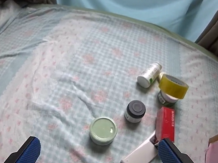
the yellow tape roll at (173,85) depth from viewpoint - 37.2 centimeters
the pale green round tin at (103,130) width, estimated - 6.9 centimeters
